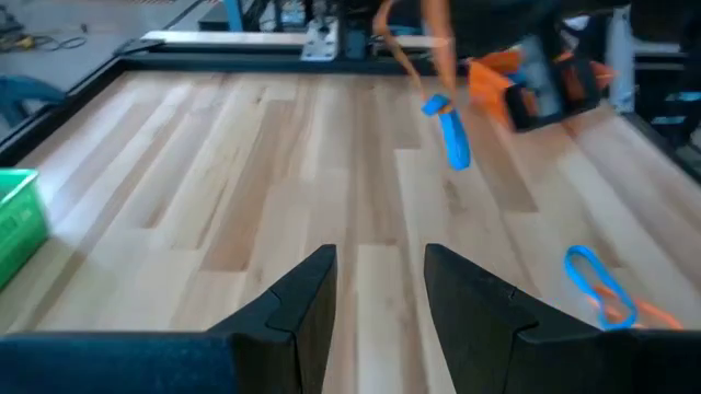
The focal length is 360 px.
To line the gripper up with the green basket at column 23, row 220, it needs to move 266 mm to the left.
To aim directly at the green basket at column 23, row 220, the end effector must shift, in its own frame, down.
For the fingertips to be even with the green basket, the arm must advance 153 mm.
